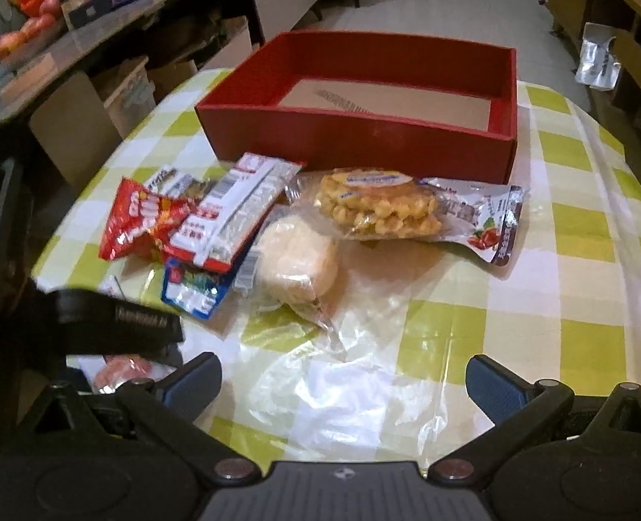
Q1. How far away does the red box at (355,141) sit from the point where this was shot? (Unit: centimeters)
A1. 29.0 cm.

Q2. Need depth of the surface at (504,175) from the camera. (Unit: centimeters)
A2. 25.5 cm.

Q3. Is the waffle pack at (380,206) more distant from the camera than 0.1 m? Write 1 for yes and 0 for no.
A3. 1

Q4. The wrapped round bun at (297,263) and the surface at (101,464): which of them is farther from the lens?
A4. The wrapped round bun at (297,263).

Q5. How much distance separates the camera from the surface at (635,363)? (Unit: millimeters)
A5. 188 mm.

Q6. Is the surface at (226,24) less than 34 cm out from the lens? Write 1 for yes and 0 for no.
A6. 0

